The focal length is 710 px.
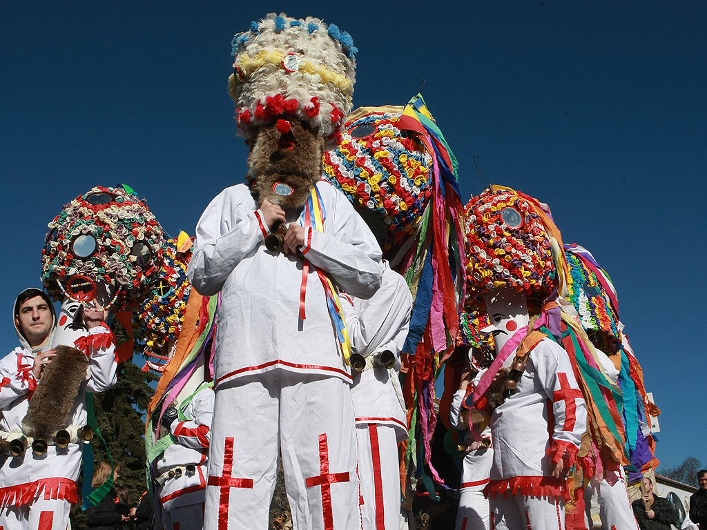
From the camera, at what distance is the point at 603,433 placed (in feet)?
17.3

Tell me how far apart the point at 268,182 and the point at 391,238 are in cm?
191

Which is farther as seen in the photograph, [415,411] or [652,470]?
[652,470]

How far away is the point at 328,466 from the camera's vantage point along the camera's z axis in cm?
278

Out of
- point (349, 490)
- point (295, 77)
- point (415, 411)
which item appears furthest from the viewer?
point (415, 411)

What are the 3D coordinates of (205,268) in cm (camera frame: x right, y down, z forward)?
(-64, 1, 308)

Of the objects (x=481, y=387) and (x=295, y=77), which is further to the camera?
(x=481, y=387)

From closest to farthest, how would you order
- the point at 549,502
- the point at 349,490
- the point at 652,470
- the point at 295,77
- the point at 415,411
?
the point at 349,490, the point at 295,77, the point at 549,502, the point at 415,411, the point at 652,470

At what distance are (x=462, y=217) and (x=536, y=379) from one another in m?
1.40

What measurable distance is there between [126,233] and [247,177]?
167cm

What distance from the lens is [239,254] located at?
9.91 ft

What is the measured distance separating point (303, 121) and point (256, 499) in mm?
1761

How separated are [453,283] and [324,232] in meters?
2.23

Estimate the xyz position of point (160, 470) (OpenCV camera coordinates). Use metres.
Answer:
(-1.41, 1.50, 5.16)

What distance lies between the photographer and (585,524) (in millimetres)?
4734

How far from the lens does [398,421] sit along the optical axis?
4020mm

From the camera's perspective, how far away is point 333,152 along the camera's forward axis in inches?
187

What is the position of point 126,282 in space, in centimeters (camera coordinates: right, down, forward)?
(-152, 12, 473)

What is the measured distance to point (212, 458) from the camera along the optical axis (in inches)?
111

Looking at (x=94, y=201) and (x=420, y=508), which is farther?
(x=420, y=508)

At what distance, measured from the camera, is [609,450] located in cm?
534

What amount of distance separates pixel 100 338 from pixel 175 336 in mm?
2064

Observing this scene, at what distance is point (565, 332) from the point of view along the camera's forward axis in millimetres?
5844
